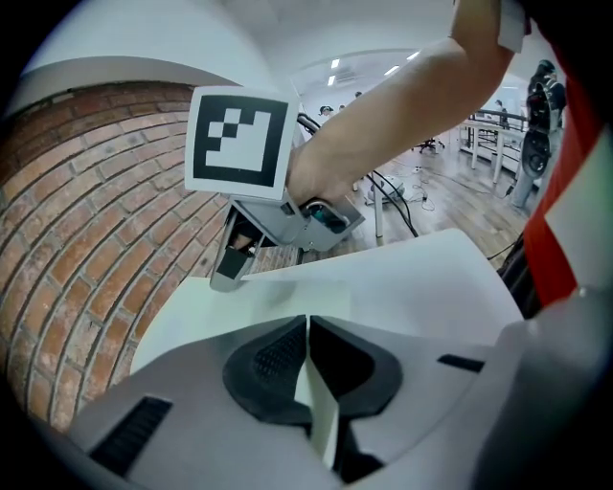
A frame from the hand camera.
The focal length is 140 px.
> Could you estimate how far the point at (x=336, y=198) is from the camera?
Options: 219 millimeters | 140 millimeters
140 millimeters
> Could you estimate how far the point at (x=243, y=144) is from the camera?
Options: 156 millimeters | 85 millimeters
85 millimeters
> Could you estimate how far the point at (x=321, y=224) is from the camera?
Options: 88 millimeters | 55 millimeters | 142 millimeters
142 millimeters
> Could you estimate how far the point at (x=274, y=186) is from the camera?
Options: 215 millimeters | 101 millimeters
101 millimeters
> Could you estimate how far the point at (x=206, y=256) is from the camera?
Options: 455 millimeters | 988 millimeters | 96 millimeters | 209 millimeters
455 millimeters
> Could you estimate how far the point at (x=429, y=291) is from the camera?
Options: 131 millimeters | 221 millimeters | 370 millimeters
131 millimeters
